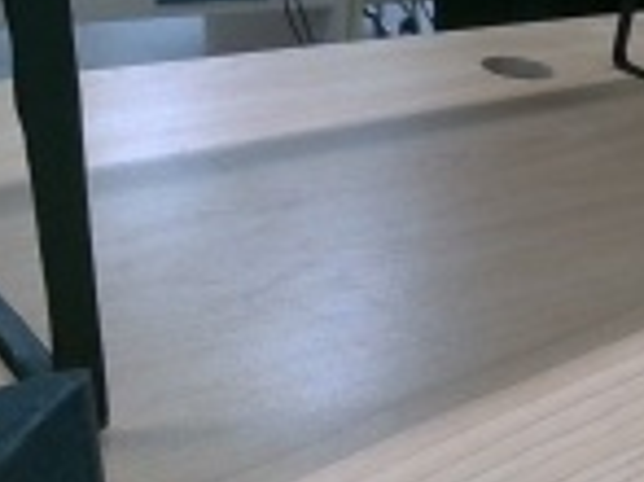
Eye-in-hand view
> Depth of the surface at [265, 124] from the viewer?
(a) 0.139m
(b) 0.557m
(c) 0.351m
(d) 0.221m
b
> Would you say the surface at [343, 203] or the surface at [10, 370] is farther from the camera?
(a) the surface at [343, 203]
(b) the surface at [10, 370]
a
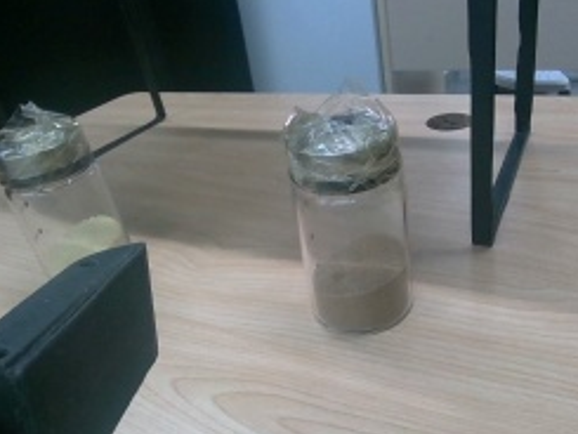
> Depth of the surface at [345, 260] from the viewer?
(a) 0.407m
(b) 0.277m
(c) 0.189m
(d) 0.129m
b
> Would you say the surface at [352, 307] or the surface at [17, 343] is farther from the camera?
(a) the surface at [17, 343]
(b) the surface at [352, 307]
b
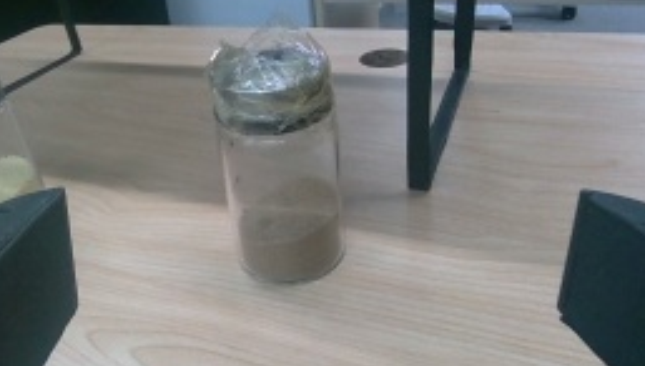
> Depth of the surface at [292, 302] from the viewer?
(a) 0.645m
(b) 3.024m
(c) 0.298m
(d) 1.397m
c
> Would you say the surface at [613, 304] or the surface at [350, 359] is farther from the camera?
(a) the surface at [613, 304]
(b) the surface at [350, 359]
b
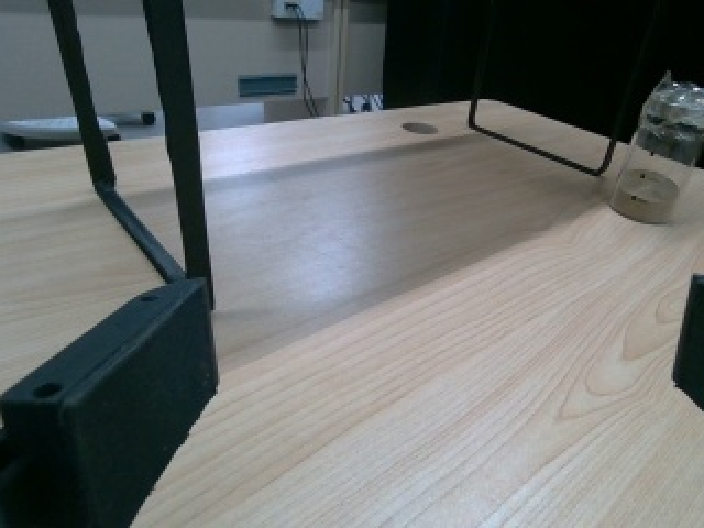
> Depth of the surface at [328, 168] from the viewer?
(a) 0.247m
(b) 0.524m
b
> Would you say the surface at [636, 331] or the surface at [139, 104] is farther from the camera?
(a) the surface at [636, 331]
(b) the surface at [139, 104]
b
